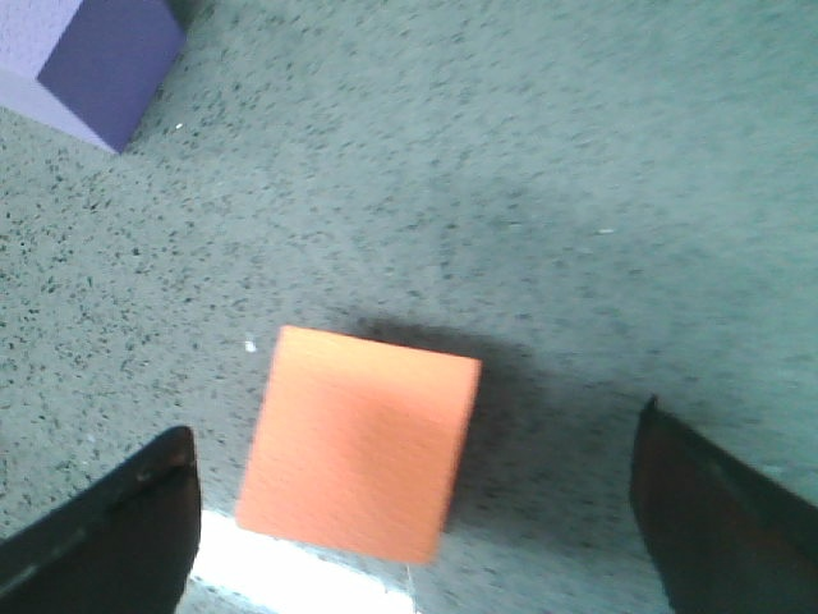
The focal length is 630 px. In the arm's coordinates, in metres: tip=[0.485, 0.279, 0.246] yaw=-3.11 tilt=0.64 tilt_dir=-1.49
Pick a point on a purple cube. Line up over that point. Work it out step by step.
Purple cube: pixel (83, 63)
Going straight down, the gripper lands at: (429, 468)
Gap right in the image ≈ -0.117 m
Gap up in the image ≈ 0.139 m
Image right, in the arm's axes = (cos(yaw), sin(yaw)) = (cos(-3.11), sin(-3.11)) = (-1.000, -0.032)
Image up, in the arm's axes = (-sin(yaw), cos(yaw)) = (0.032, -1.000)
Move = gap right · image right + gap up · image up = -0.117 · (-1.000, -0.032) + 0.139 · (0.032, -1.000) = (0.121, -0.135) m
Goal = tip + move = (0.485, 0.279) + (0.121, -0.135) = (0.606, 0.144) m
Distance to move = √(0.121² + (-0.135)²) = 0.181 m
Lined up before moving (within 0.02 m)? 0.181 ≥ 0.02, so no
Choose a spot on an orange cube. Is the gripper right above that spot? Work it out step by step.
Orange cube: pixel (362, 427)
Going straight down, the gripper lands at: (429, 468)
Gap right in the image ≈ -0.019 m
Gap up in the image ≈ 0.012 m
Image right, in the arm's axes = (cos(yaw), sin(yaw)) = (cos(-3.11), sin(-3.11)) = (-1.000, -0.032)
Image up, in the arm's axes = (-sin(yaw), cos(yaw)) = (0.032, -1.000)
Move = gap right · image right + gap up · image up = -0.019 · (-1.000, -0.032) + 0.012 · (0.032, -1.000) = (0.019, -0.011) m
Goal = tip + move = (0.485, 0.279) + (0.019, -0.011) = (0.504, 0.268) m
Distance to move = √(0.019² + (-0.011)²) = 0.022 m
Lined up (within 0.02 m)? 0.022 ≥ 0.02, so no
